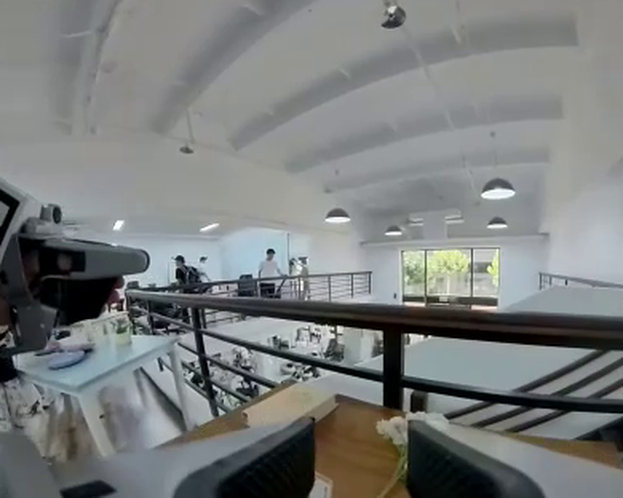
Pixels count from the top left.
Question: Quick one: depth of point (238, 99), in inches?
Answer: Approximately 139.5 inches.

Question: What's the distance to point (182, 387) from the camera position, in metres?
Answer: Approximately 1.432 metres.

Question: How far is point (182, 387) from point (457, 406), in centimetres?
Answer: Approximately 228.3 centimetres.

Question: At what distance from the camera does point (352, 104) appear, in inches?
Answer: Approximately 143.4 inches.

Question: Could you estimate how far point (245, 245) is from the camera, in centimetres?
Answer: Approximately 615.6 centimetres.

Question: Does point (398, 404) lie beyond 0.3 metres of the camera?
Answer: Yes.

